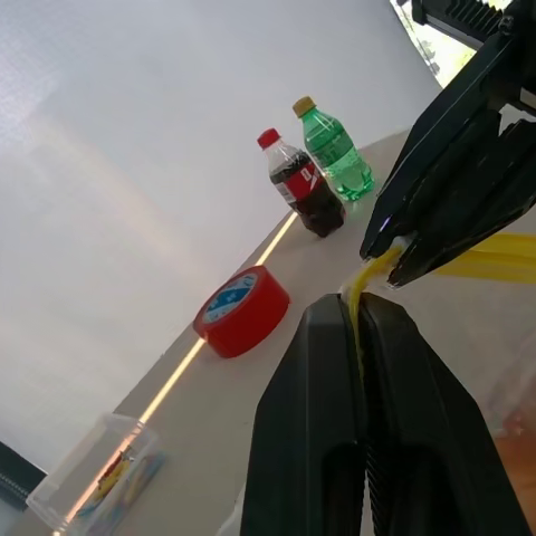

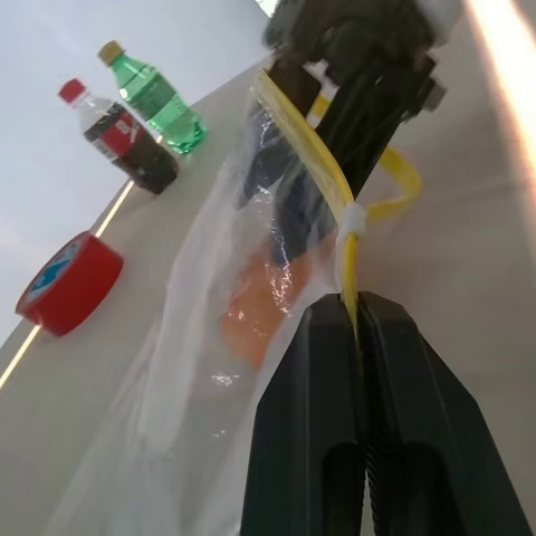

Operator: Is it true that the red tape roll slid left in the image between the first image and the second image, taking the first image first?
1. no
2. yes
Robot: 2. yes
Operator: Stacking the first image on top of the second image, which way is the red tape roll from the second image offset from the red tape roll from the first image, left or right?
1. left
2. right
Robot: 1. left
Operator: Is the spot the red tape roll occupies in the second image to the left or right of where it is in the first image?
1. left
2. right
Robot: 1. left
